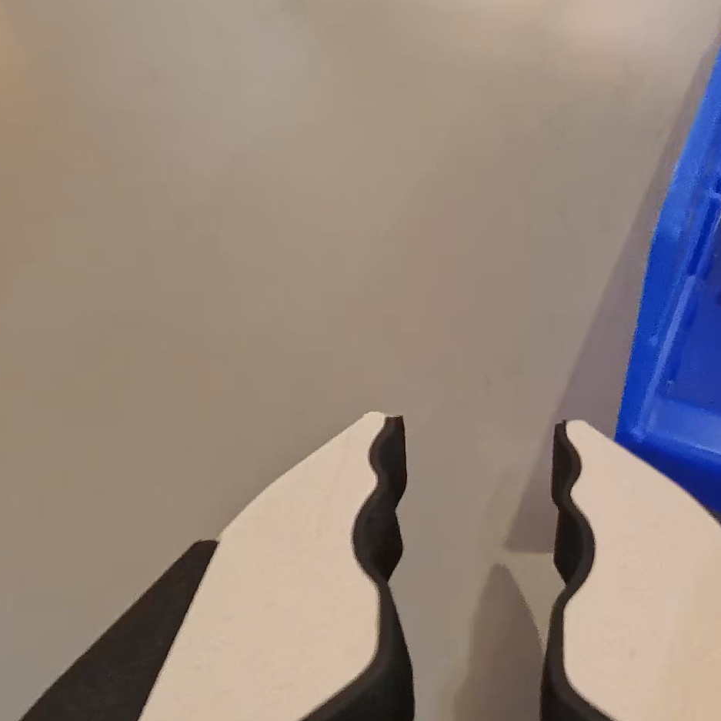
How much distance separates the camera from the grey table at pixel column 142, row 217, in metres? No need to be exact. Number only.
0.30
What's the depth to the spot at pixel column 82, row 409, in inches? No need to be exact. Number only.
10
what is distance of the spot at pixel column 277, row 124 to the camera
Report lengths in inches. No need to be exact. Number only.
12
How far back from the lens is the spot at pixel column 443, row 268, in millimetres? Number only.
250
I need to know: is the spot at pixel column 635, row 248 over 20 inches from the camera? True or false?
false
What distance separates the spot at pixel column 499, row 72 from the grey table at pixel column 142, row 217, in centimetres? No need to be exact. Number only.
17
